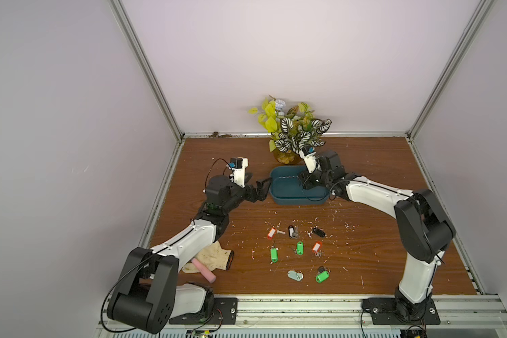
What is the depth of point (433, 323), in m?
0.727
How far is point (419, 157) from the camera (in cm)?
121.2
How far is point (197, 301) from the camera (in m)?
0.622
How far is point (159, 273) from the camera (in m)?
0.435
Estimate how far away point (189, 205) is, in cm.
100.4
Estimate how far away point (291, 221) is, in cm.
94.5
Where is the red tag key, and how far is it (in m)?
(316, 248), 0.873 m
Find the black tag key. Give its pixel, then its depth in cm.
(292, 233), 90.9 cm
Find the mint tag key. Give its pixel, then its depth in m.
(293, 274), 0.820 m
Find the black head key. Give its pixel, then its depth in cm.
(317, 231), 91.3 cm
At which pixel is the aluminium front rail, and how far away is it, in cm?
(272, 313), 76.6 cm
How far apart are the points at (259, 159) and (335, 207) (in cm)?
40.6
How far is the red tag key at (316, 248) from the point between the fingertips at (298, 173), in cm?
28.0
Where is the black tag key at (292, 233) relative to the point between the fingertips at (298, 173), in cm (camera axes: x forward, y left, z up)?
-4.0, 2.5, -22.1
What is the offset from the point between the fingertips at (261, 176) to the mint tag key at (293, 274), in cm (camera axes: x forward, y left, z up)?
-3.7, -10.9, -32.5
